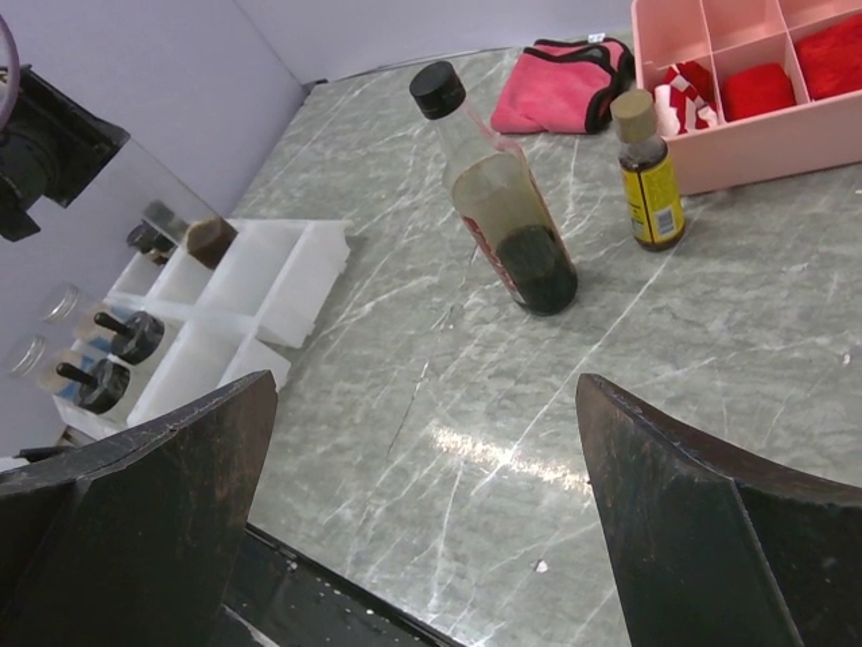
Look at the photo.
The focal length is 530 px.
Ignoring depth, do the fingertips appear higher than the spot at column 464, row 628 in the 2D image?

Yes.

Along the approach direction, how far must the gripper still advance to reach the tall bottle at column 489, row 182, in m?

0.233m.

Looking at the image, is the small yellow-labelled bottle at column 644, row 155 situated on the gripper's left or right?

Right.

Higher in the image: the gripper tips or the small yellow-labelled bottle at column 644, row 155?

The small yellow-labelled bottle at column 644, row 155.

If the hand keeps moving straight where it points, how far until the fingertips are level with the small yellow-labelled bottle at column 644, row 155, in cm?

27.3cm.

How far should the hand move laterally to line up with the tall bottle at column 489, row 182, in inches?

1.5in to the right.

